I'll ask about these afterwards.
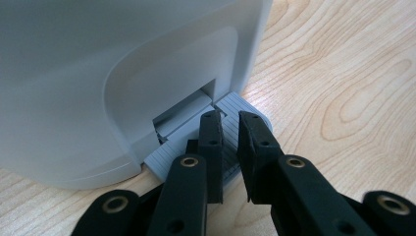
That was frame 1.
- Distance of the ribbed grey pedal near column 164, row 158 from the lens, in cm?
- 9.4 centimeters
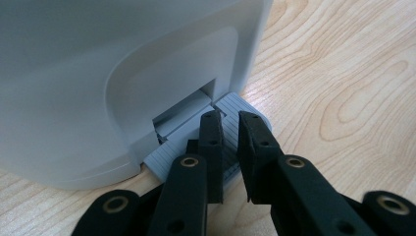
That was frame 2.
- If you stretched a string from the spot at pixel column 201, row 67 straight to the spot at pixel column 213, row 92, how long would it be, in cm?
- 2.6 centimeters
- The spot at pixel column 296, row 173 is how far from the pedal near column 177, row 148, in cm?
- 5.3 centimeters
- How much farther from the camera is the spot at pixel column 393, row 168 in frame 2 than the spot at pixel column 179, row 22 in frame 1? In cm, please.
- 5.6 centimeters
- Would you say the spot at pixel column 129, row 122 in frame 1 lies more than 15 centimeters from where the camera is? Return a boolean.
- false
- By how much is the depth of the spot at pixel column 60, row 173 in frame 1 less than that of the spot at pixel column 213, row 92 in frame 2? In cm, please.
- 3.1 centimeters
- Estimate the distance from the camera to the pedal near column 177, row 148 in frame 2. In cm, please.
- 9.7 centimeters
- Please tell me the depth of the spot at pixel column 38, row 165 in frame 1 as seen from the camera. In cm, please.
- 7.6 centimeters
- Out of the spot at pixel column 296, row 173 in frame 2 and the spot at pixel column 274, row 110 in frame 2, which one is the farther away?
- the spot at pixel column 274, row 110 in frame 2
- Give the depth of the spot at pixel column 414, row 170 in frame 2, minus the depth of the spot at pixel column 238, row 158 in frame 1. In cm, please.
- 2.4 centimeters
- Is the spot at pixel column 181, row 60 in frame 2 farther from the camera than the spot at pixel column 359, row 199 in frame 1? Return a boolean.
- false
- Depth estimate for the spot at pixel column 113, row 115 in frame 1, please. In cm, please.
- 7.4 centimeters
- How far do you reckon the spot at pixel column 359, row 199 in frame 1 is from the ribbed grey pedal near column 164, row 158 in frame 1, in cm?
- 10.2 centimeters
